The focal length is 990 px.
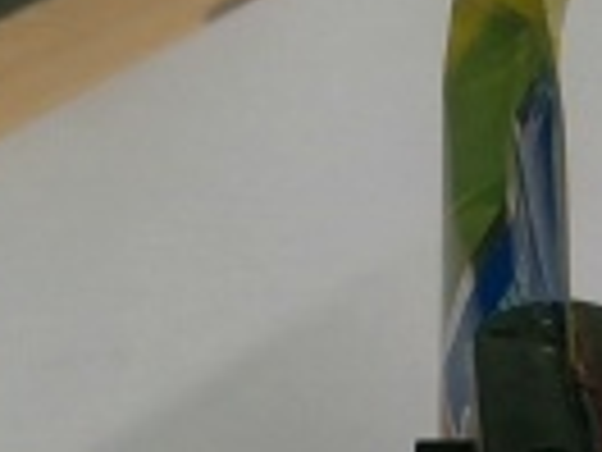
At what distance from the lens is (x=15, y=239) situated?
392 millimetres

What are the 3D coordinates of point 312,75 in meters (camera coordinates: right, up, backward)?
(0.007, 0.065, -0.446)

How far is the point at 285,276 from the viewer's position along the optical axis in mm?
372

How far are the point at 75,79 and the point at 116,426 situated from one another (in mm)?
200

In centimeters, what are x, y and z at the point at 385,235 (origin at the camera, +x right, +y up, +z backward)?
(3.3, -0.4, -38.2)

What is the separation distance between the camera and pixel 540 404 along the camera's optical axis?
8.8cm

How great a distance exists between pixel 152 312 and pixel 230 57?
142 mm

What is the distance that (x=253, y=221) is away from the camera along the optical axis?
39.1 centimetres

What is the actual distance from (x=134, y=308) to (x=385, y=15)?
0.628 feet

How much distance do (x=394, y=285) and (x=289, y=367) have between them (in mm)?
51

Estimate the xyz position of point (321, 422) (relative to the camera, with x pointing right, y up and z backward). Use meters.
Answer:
(0.007, -0.065, -0.328)

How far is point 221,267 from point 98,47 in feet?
0.543

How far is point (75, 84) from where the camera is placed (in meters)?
0.477

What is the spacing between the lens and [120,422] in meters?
0.335

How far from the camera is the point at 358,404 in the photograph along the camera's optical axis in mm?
332

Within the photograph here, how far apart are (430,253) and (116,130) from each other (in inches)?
5.64

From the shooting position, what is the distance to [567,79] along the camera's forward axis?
43.4cm

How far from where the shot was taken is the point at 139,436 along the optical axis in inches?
13.03
